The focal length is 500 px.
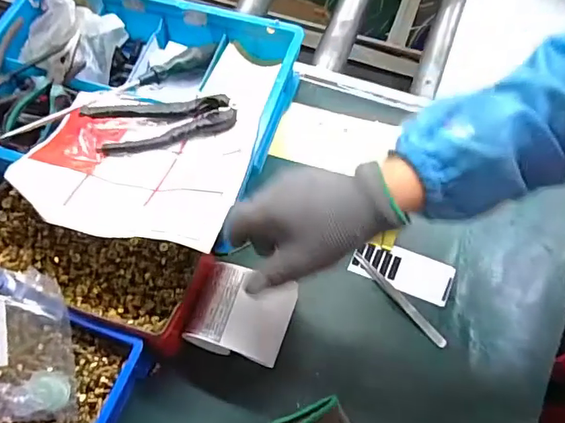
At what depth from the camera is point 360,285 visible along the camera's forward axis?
0.529 m

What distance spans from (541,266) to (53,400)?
0.504m

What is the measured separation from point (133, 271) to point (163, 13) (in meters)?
0.336

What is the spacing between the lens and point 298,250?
1.190ft

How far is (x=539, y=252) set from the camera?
0.559m

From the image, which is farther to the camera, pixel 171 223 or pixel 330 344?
pixel 330 344

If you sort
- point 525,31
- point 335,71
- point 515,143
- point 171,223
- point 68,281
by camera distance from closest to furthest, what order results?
point 515,143 → point 171,223 → point 68,281 → point 335,71 → point 525,31

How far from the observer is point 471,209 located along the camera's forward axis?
1.189ft

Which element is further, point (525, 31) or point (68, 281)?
point (525, 31)

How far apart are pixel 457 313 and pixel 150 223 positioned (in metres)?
0.326

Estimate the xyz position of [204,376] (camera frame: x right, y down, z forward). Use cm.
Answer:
(-7.6, 16.2, 48.3)

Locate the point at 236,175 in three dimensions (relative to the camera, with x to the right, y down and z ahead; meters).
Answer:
(-0.045, -0.035, 0.483)

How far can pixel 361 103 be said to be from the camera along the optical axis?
0.653 metres

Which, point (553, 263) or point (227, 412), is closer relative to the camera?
point (227, 412)

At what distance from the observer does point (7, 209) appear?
514 mm

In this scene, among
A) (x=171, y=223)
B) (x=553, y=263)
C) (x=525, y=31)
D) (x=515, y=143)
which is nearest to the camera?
(x=515, y=143)

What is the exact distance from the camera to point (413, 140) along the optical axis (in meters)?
0.374

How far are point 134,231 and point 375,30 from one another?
158.1 centimetres

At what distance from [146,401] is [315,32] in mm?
831

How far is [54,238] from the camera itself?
521 millimetres

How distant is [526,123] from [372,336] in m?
0.260

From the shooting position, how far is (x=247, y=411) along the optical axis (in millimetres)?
478

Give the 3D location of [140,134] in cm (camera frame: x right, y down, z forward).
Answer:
(-16.0, -8.7, 54.9)
